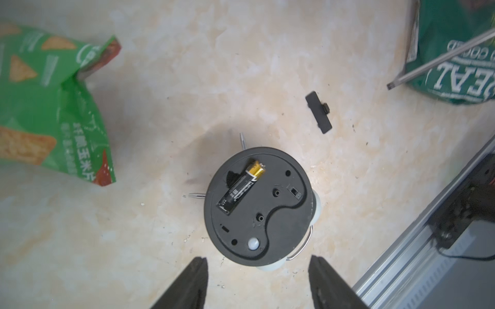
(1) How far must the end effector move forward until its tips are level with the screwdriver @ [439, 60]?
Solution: 22.1 cm
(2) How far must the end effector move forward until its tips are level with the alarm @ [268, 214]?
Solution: 7.5 cm
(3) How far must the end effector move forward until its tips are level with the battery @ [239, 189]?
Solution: 7.6 cm
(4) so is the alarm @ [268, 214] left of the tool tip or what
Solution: No
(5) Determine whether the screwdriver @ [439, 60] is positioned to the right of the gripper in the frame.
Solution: Yes
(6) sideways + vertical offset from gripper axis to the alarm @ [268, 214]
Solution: 1.6 cm right and 3.6 cm down
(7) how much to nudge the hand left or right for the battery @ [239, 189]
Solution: 1.3 cm left
